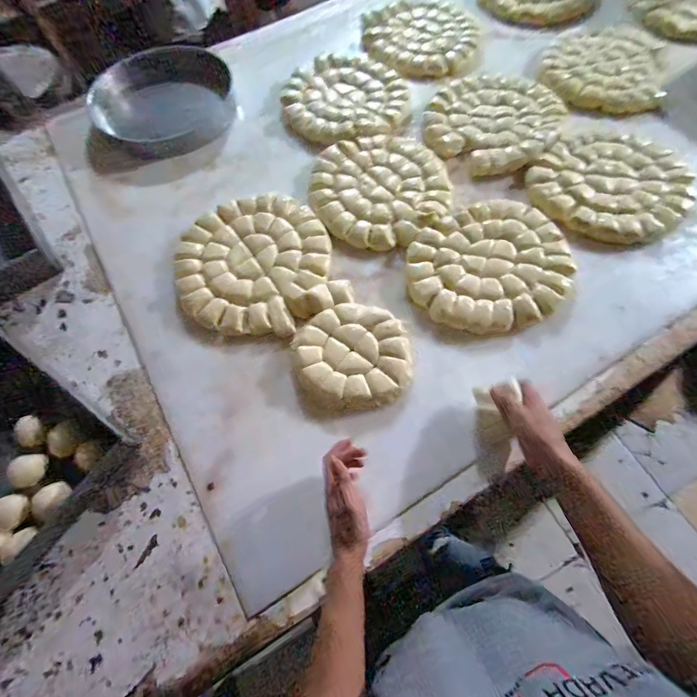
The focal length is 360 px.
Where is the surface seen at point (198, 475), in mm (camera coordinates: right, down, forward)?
(-215, 183, 513)

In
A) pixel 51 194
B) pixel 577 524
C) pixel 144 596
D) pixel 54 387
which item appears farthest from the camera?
pixel 51 194

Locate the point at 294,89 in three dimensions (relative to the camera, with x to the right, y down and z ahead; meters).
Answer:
(-0.122, -0.587, 0.808)

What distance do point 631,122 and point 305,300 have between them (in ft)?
2.572

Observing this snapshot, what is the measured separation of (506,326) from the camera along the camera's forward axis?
0.570 metres

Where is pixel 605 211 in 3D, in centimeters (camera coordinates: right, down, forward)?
(45.4, -24.1, 63.0)

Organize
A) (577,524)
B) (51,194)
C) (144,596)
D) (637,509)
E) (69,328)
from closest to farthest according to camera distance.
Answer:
1. (577,524)
2. (144,596)
3. (69,328)
4. (51,194)
5. (637,509)

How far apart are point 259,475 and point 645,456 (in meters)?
1.435

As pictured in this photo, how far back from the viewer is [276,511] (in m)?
0.517

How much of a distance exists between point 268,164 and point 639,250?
0.719m

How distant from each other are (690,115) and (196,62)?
1256 millimetres

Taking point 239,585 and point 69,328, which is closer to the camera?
point 239,585

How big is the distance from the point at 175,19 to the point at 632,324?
2.288m

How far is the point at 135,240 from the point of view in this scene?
2.314 ft

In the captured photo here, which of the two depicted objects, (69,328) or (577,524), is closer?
(577,524)

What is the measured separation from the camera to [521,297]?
581 millimetres

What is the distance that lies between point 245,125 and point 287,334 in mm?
524

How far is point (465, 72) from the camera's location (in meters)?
0.813

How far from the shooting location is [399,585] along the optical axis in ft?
1.457

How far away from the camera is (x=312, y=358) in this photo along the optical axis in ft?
1.828

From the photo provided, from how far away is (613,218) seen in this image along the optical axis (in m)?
0.625

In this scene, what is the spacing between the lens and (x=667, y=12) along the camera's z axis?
2.736ft

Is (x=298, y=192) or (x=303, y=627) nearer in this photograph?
(x=303, y=627)
